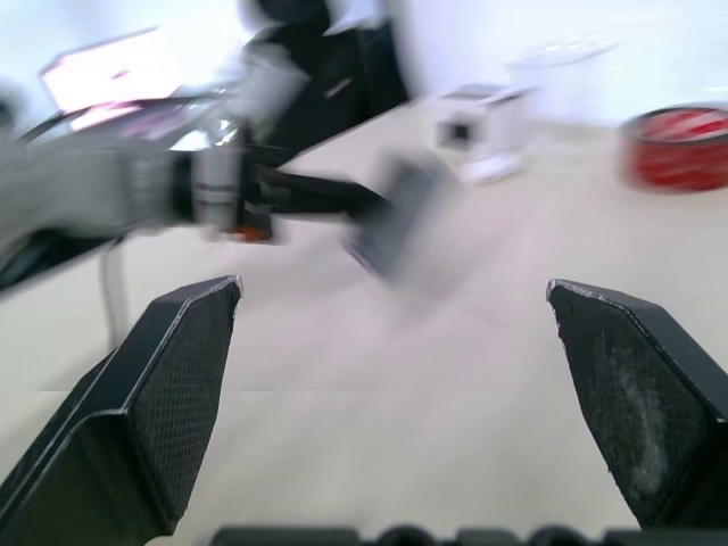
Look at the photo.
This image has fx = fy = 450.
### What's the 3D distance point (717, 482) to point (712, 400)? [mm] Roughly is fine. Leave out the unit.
11

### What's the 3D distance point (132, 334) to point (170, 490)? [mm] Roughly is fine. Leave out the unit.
24

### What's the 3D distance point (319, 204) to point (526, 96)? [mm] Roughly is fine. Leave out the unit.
331

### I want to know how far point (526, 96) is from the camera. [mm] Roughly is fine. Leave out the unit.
504

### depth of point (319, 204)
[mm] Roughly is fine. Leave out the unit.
305

